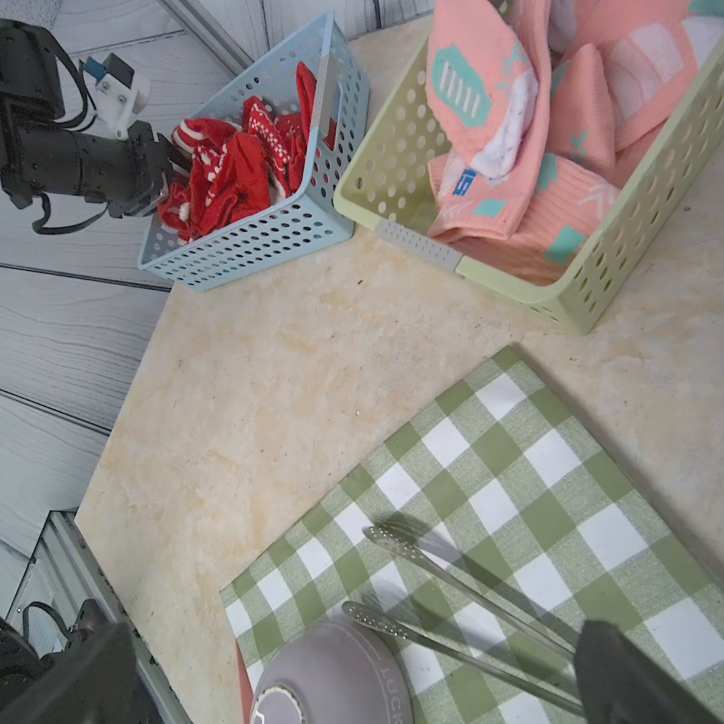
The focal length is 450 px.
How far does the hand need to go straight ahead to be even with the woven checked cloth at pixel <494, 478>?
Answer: Approximately 6.7 in.
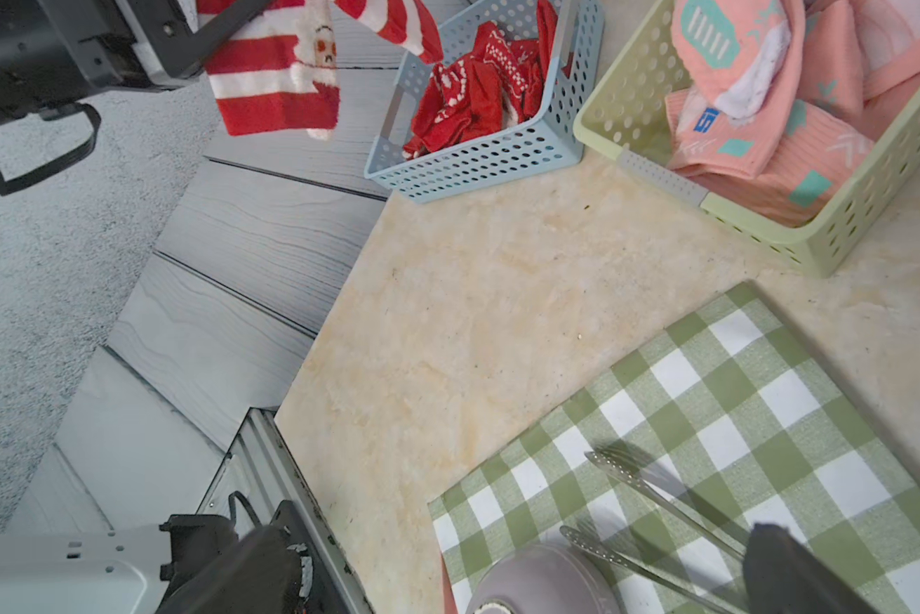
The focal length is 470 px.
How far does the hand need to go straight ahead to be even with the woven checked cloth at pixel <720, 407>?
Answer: Approximately 6.8 in.
